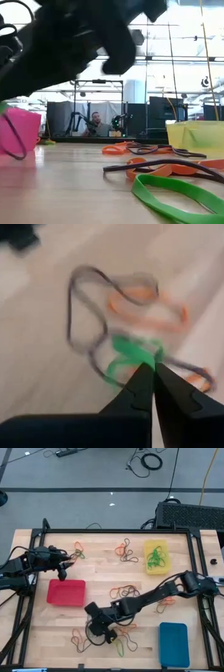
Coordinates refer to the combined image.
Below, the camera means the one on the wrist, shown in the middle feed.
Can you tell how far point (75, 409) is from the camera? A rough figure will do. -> ~0.14 metres
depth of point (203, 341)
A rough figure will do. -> ~0.18 metres
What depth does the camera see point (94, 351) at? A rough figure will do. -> ~0.16 metres
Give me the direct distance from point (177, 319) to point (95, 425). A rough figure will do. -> ~0.16 metres
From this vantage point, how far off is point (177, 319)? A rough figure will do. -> ~0.18 metres
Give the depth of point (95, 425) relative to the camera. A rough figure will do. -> ~0.04 metres
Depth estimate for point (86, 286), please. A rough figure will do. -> ~0.18 metres
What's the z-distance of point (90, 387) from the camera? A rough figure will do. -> ~0.15 metres
